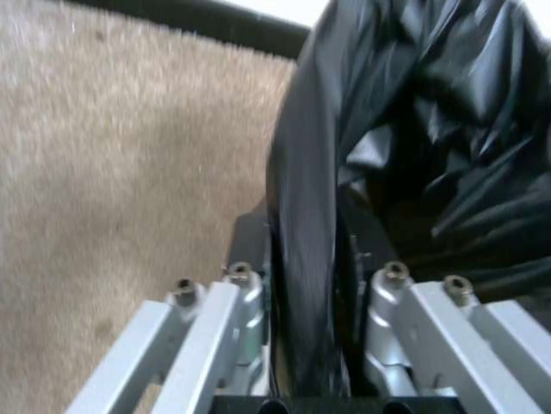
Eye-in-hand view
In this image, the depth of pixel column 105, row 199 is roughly 32.7 cm.
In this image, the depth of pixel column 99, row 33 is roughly 36.9 cm.
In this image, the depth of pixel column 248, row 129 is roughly 41.6 cm.
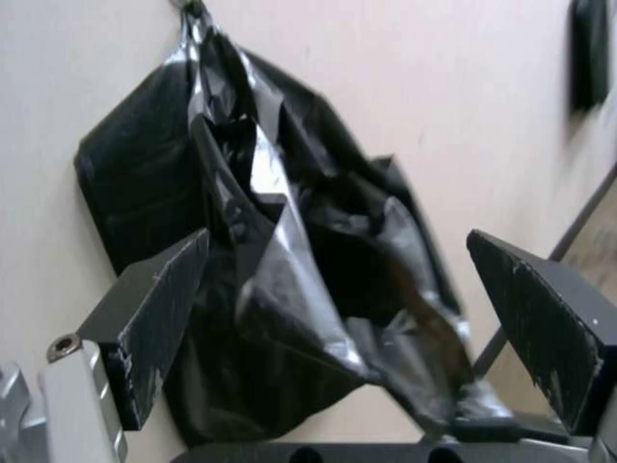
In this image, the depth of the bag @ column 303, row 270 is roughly 20.4 cm.
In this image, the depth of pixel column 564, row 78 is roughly 104.6 cm.
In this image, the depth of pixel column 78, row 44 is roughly 30.4 cm.
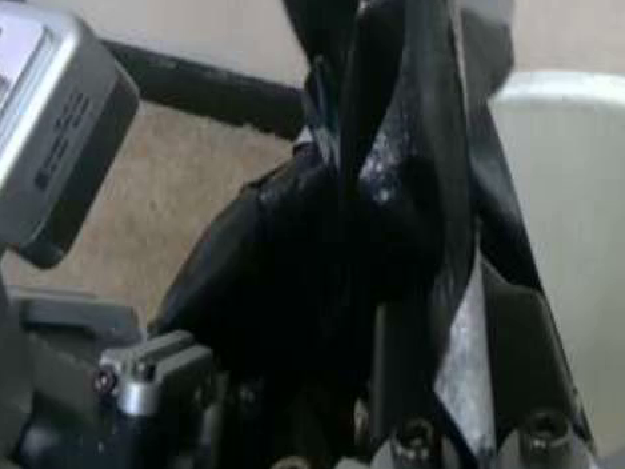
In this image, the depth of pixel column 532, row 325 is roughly 11.1 cm.
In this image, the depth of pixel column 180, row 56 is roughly 66.7 cm.
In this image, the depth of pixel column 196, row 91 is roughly 67.3 cm.
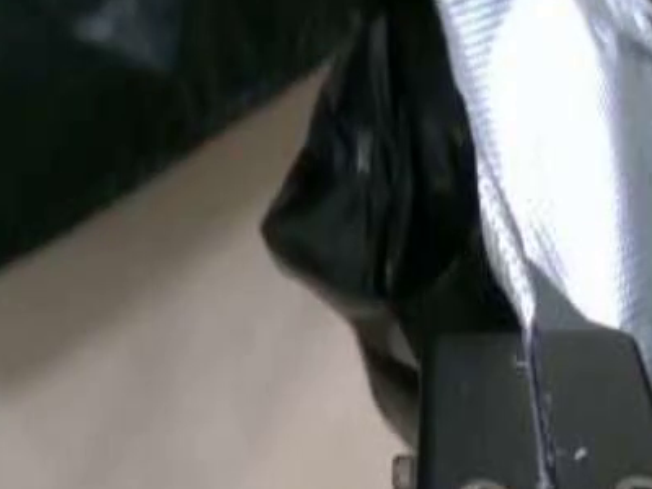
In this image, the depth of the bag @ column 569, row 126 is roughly 14.4 cm.
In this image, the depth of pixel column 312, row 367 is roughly 49.9 cm.
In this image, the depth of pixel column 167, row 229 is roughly 43.6 cm.
